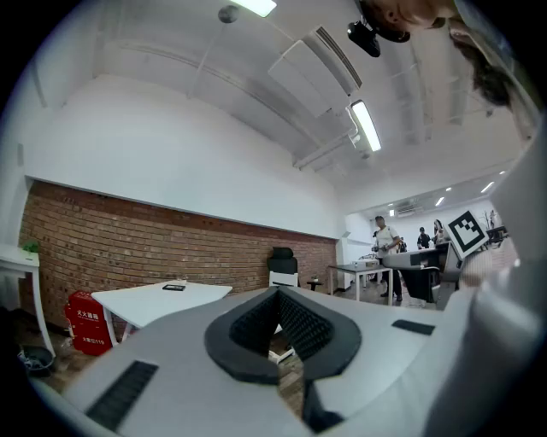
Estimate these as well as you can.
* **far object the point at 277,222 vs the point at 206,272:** the point at 277,222
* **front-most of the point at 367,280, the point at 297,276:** the point at 297,276
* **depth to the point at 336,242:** 3.2 m
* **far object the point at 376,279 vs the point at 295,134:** the point at 376,279
